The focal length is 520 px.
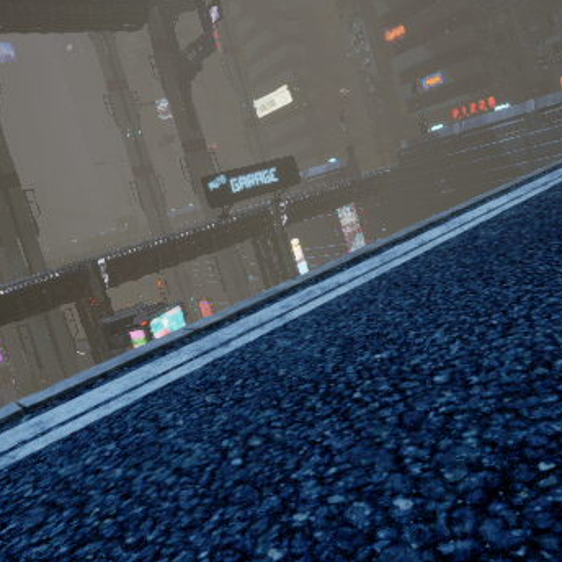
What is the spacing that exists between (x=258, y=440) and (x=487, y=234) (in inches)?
128

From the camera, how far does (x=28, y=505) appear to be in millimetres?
2127

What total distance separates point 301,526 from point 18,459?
5.65 feet

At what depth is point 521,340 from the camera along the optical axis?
7.20 feet

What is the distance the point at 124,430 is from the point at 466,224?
4013 mm

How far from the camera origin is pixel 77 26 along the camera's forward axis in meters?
35.7

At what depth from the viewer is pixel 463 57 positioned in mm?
46042

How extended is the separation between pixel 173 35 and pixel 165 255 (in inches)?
891

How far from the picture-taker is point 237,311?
438 centimetres

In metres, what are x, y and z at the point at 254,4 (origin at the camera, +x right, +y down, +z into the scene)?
(-3.65, -38.01, 67.57)

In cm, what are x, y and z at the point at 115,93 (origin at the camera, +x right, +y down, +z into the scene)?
(-1677, -1916, 5173)

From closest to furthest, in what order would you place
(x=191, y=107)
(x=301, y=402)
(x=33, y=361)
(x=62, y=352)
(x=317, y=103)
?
(x=301, y=402), (x=62, y=352), (x=191, y=107), (x=33, y=361), (x=317, y=103)

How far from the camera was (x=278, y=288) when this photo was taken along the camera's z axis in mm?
4787

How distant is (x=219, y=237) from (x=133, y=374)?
31.7 m

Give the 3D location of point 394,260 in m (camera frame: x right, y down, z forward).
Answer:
(1.01, -0.20, 4.59)

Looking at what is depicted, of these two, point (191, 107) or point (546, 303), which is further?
point (191, 107)

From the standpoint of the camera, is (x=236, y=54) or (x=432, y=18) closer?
(x=432, y=18)

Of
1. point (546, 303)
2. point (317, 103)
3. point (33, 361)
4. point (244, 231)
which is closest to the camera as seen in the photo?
point (546, 303)

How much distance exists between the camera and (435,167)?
41117mm

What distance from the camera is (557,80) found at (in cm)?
4319

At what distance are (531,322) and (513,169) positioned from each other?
3839 cm

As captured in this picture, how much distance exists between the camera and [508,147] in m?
36.1

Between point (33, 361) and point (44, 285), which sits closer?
point (44, 285)
